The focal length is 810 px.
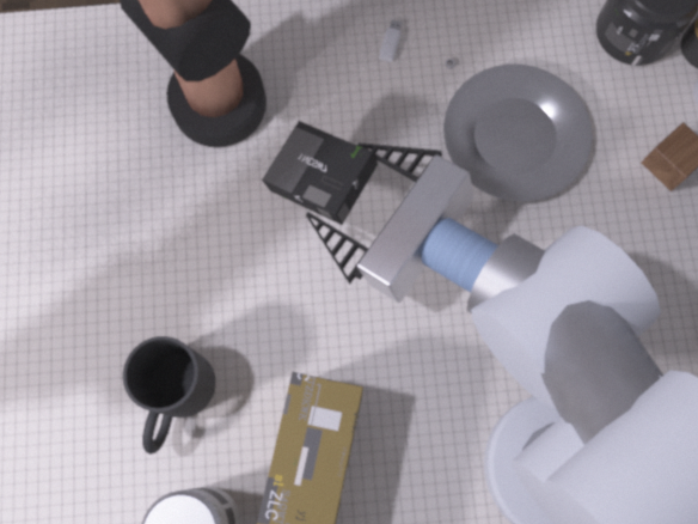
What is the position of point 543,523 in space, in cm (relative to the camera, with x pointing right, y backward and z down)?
(17.6, -74.1, 23.6)

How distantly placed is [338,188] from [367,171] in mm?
35

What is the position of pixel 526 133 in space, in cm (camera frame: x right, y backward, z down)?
(19.0, -86.5, -13.8)

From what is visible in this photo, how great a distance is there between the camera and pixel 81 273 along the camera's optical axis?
837mm

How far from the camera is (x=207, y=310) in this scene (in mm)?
826

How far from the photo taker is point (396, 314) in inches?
32.43

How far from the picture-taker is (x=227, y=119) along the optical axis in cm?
83.9

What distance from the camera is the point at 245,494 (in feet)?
2.569

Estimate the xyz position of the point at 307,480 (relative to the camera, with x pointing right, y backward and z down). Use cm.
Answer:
(-3.5, -68.5, 18.3)

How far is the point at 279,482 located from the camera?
0.684 meters

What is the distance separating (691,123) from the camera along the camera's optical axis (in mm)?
870

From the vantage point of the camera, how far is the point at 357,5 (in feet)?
2.982

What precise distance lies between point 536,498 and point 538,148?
388 mm

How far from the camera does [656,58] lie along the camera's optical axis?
871 millimetres

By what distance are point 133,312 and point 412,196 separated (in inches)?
12.44

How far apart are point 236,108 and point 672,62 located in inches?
18.88

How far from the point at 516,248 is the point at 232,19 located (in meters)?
0.306
